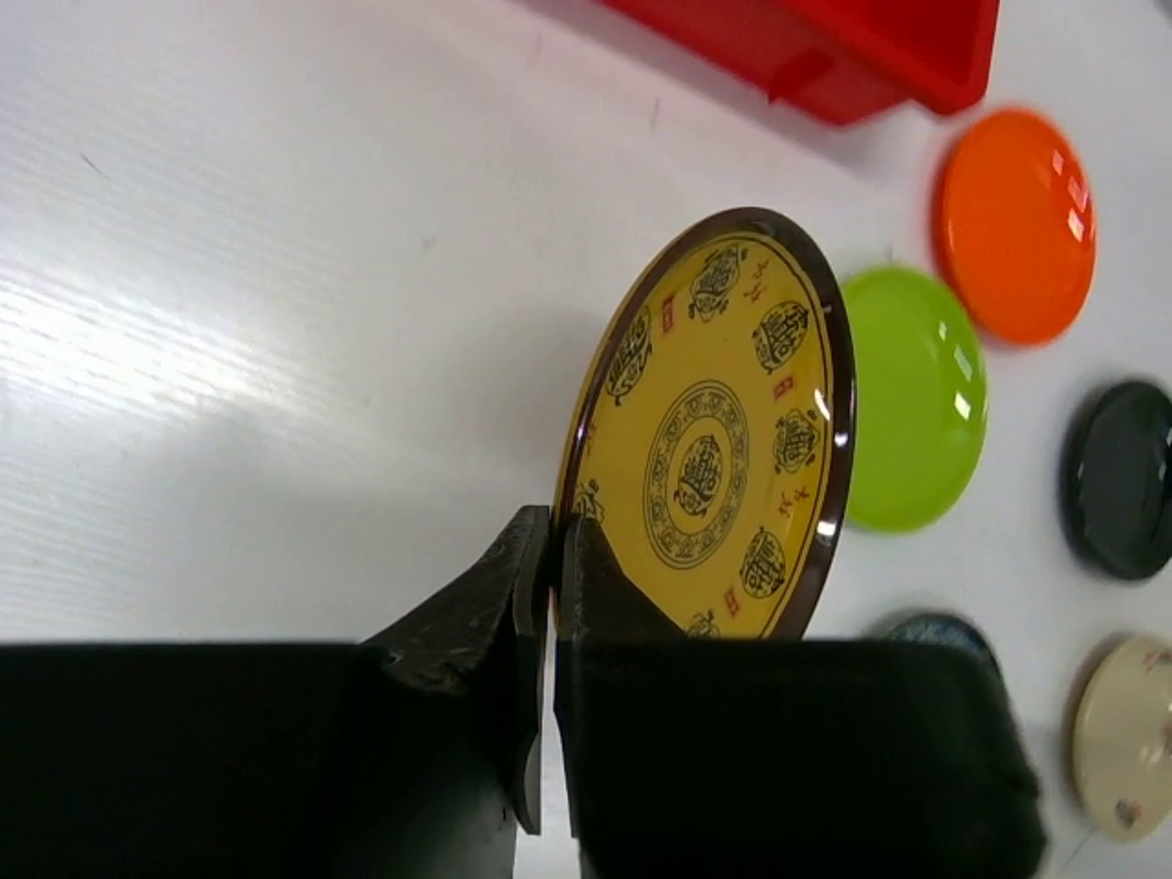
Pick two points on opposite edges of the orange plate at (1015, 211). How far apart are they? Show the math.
Real size ≈ 14.6 cm
Opposite edges: (1014, 108), (1014, 341)
Size in the image = 341 − 108 = 233 px
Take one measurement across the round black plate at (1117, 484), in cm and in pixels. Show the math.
Real size ≈ 13.7 cm
Opposite edges: (1117, 385), (1117, 575)
Size in the image = 575 − 385 = 190 px
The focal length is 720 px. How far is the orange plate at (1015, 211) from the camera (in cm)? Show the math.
Distance = focal length × real size / size in the image = 720 × 14.6 / 233 = 45.1 cm
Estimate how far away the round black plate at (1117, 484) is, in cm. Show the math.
Distance = focal length × real size / size in the image = 720 × 13.7 / 190 = 51.9 cm
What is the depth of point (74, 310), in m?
0.241
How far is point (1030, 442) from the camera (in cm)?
48.2
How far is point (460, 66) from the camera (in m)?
0.299
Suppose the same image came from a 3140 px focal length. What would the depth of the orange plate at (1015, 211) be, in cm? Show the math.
Distance = focal length × real size / size in the image = 3140 × 14.6 / 233 = 196.8 cm
